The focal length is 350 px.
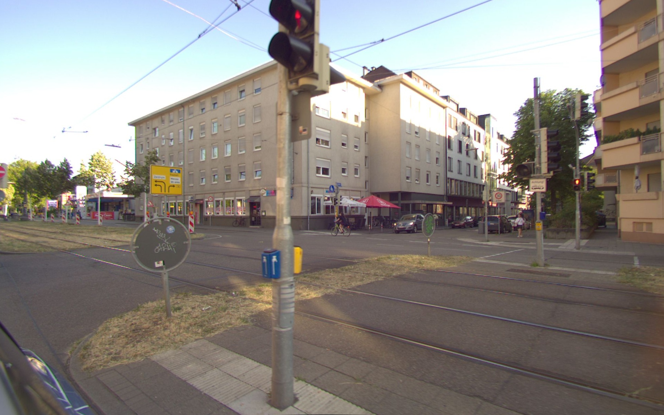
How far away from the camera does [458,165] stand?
50.8 meters

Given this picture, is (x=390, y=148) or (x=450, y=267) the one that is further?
(x=390, y=148)

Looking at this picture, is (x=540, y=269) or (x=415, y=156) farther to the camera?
(x=415, y=156)

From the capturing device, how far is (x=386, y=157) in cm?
3811

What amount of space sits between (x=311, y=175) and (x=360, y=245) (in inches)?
587

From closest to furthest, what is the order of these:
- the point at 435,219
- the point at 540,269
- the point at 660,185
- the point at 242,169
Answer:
the point at 540,269 → the point at 660,185 → the point at 242,169 → the point at 435,219

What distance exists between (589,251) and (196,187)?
37.4 meters

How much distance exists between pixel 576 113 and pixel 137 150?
54.4 meters

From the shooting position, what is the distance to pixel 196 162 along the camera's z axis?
4085cm

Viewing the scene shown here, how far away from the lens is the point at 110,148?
120ft

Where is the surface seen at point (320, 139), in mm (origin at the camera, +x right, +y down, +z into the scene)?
(-568, -5970, 31771)

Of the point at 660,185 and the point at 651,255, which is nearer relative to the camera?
the point at 651,255

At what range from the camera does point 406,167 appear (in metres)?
38.0

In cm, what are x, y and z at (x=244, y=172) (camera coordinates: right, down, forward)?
(-838, -340, 3499)

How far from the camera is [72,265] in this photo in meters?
9.40

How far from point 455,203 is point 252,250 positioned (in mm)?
42212

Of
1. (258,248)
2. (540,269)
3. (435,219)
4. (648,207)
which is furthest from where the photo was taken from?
(435,219)

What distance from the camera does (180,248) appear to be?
46.2ft

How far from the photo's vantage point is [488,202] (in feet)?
64.8

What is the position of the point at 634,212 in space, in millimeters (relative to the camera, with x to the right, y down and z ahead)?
(15731, 301, 17663)

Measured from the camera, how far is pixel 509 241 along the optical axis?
19746 millimetres

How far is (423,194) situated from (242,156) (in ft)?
70.4

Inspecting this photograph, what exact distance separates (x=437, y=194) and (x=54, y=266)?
41.4m
